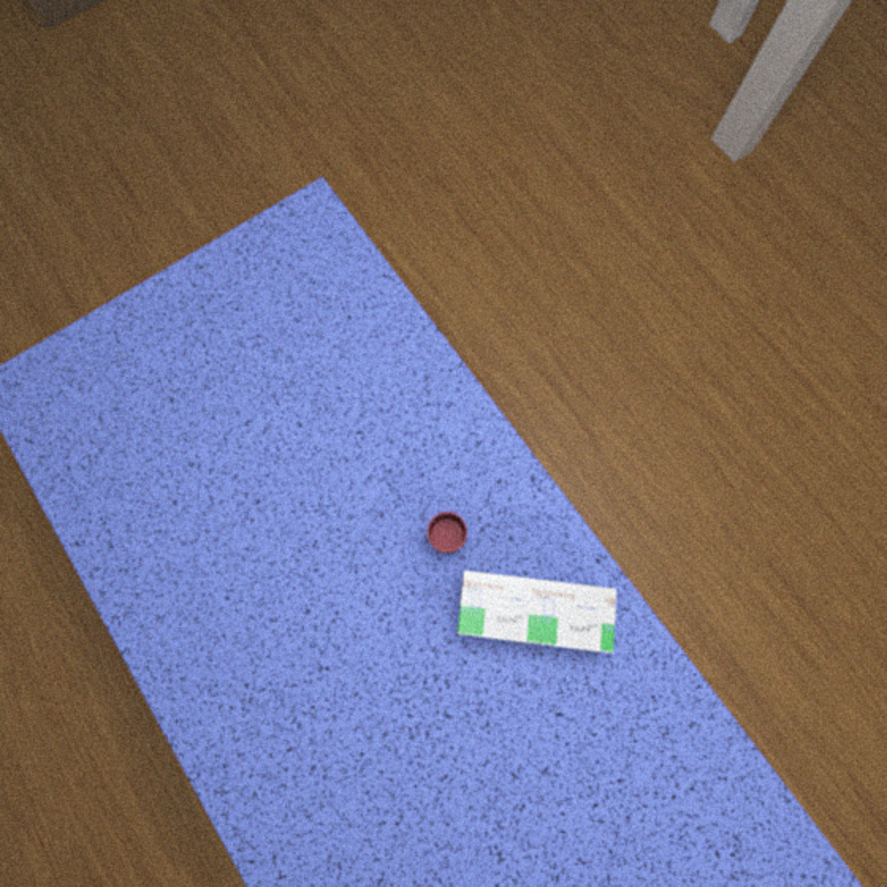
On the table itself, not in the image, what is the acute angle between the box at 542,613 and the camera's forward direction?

82°.

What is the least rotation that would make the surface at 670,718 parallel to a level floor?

0°.

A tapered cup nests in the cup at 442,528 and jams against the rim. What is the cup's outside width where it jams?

2.2 inches.

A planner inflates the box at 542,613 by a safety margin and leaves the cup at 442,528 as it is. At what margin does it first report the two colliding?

1.3 inches.

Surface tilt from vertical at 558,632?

90°.

